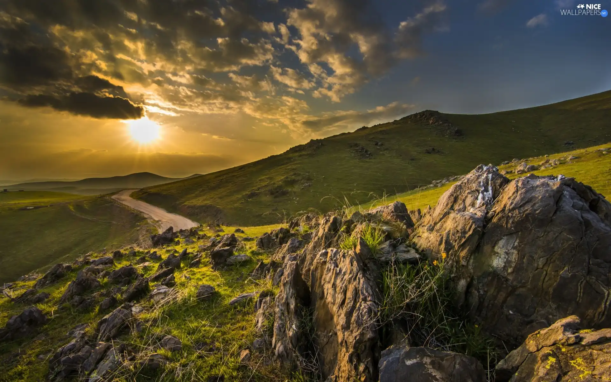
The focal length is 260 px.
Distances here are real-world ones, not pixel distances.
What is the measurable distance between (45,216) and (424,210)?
4172 inches

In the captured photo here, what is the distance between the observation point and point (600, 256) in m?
5.22

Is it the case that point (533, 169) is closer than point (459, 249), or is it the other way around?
point (459, 249)

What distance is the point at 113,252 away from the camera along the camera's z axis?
2222 centimetres

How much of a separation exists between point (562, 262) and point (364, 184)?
74.3m

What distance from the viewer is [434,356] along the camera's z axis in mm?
4848

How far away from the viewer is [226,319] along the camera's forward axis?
9.88 meters

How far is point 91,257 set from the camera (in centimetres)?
2302

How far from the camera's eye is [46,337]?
1072 cm

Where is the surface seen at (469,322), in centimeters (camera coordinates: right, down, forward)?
(382, 305, 595)

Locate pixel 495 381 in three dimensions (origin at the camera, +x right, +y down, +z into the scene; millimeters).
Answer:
(3450, 3468, 4652)

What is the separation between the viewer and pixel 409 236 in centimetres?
852

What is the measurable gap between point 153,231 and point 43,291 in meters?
46.1

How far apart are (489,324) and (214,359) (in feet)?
24.5

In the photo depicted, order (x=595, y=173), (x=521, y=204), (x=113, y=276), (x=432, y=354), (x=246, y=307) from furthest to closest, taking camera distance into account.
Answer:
(x=595, y=173), (x=113, y=276), (x=246, y=307), (x=521, y=204), (x=432, y=354)

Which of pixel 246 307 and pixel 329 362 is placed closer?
pixel 329 362

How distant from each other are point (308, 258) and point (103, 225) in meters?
83.3

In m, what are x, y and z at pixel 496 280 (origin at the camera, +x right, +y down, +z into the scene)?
(4.39, 2.06, 5.87)

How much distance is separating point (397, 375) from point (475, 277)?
306cm

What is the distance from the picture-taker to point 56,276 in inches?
712

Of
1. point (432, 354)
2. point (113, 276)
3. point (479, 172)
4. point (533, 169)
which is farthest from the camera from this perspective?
point (533, 169)

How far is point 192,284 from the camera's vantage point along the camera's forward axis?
44.8ft
